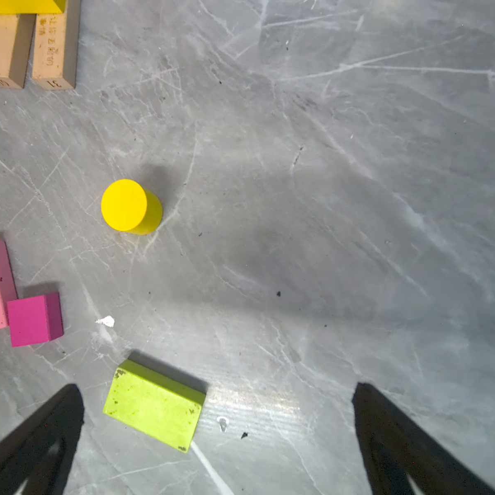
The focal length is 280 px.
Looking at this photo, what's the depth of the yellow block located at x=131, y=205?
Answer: Approximately 16.9 cm
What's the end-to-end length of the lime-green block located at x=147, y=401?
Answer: Approximately 5.9 cm
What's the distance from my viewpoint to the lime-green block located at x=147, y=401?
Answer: Approximately 17.6 cm
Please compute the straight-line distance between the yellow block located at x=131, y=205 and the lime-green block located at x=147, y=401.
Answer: Approximately 11.6 cm
